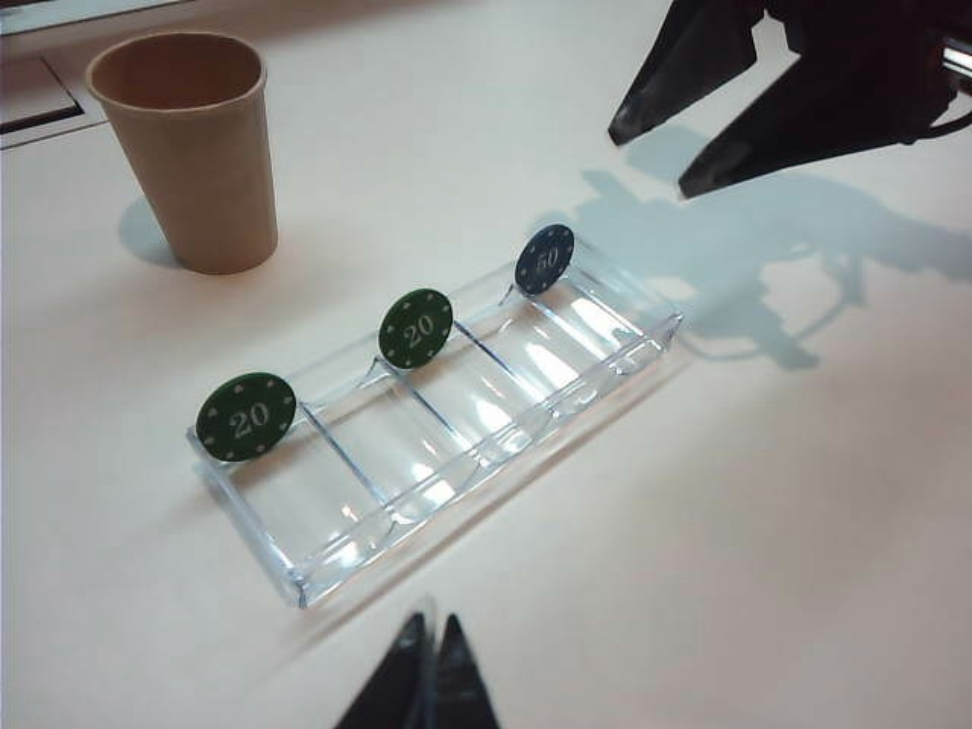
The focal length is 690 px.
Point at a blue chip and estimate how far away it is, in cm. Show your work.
Pixel: (544, 258)
Edge pixels: (524, 292), (564, 226)
Apparent span = sqrt((564 - 524)^2 + (292 - 226)^2) = 77 px
Physical span ≈ 4.0 cm
Distance = focal length * physical span / apparent span = 690 * 4.0 / 77 = 35.8 cm
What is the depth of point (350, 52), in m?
0.525
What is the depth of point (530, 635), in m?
0.238
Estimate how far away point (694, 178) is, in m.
0.259
